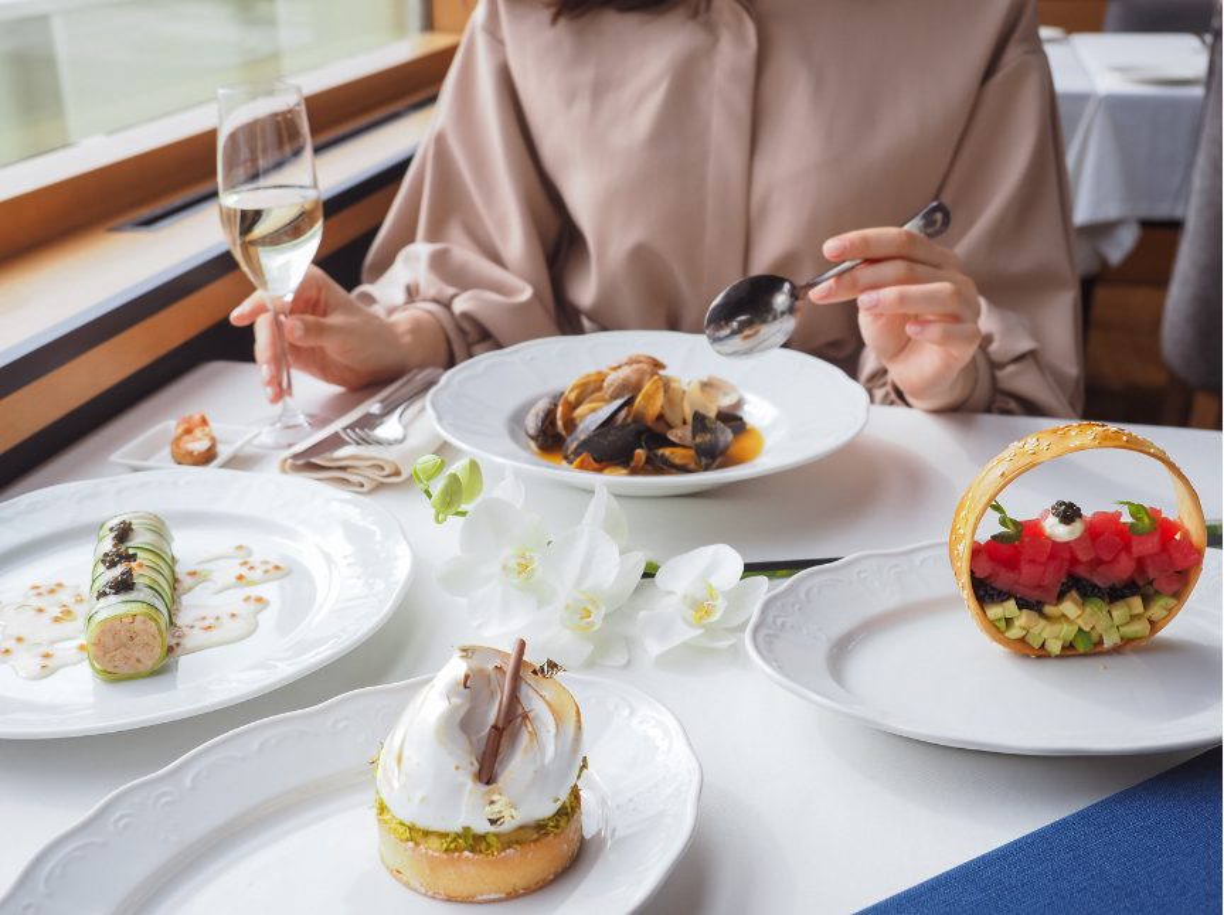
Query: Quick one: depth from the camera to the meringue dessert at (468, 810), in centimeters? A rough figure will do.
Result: 63 centimeters
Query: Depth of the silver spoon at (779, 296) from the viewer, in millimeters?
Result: 992 millimeters
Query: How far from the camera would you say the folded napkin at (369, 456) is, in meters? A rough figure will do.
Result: 0.93 meters
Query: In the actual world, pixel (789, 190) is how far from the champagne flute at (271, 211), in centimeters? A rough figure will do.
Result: 42 centimeters
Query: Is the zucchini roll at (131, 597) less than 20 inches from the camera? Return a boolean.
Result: false
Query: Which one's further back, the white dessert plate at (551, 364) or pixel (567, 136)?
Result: pixel (567, 136)
